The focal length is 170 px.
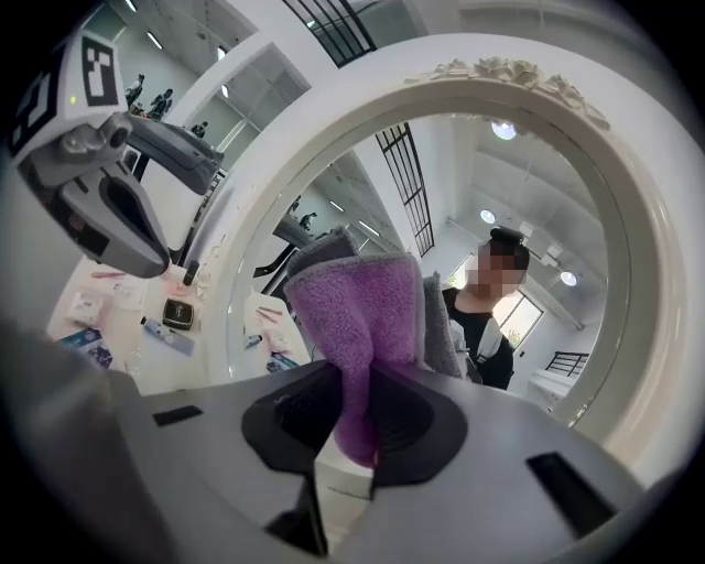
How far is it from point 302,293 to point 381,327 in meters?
0.052

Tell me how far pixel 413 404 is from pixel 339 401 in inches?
2.03

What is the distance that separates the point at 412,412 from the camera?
0.062 meters

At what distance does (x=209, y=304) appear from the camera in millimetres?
243

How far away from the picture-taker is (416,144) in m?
2.751

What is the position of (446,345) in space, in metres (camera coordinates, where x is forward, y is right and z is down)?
(0.100, 0.062, 0.044)

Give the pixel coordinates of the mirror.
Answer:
[529, 220]

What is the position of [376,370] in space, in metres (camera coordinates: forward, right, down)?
(0.087, 0.012, 0.051)

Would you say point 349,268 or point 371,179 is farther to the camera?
point 371,179

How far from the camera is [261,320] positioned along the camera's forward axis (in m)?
0.590

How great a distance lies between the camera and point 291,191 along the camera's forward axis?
11.44 inches

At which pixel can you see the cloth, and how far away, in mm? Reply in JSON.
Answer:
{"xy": [359, 318], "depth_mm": 98}

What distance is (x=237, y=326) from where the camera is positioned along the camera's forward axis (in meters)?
0.257

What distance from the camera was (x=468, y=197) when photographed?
14.092 ft

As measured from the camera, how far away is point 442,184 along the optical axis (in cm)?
387.8

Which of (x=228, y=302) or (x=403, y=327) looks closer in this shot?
(x=403, y=327)

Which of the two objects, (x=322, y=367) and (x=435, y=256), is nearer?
(x=322, y=367)

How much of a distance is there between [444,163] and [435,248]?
112.67 inches

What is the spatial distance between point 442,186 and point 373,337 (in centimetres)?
521.1
